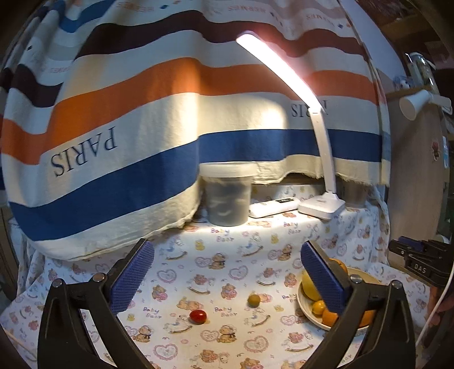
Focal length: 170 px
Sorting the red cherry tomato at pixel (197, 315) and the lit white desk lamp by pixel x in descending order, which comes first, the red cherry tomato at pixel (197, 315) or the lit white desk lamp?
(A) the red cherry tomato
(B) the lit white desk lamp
(B) the lit white desk lamp
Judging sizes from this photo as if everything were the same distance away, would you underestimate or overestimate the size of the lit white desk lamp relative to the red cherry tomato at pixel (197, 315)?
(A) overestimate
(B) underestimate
(B) underestimate
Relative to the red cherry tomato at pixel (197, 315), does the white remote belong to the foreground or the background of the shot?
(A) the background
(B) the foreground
(A) the background
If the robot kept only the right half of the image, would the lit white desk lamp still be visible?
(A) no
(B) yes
(B) yes
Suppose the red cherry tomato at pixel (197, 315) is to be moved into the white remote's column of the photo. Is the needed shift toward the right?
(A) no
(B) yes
(B) yes
